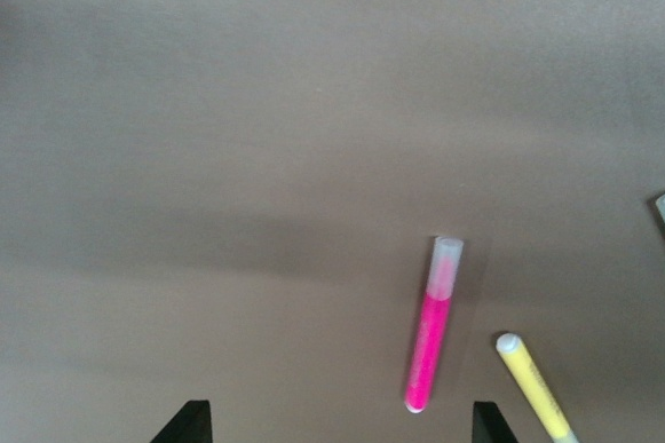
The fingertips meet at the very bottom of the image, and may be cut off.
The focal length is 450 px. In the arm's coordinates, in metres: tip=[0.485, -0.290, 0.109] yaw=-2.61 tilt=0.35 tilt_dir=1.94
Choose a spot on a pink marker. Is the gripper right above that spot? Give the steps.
Pink marker: pixel (432, 326)
Going straight down, the gripper lands at: (363, 279)
Offset right in the picture ~ 0.043 m
Offset up in the picture ~ -0.028 m
Picture right, in the arm's axes = (cos(yaw), sin(yaw)) = (cos(-2.61), sin(-2.61)) = (-0.862, -0.507)
Picture up, in the arm's axes = (-sin(yaw), cos(yaw)) = (0.507, -0.862)
Move = offset right * picture right + offset up * picture up = 0.043 * (-0.862, -0.507) + (-0.028) * (0.507, -0.862) = (-0.051, 0.002) m
Goal = tip + move = (0.485, -0.290) + (-0.051, 0.002) = (0.434, -0.288) m
Length of the move = sqrt((-0.051)**2 + 0.002**2) = 0.051 m
Lined up (within 0.02 m)? 0.051 >= 0.02, so no
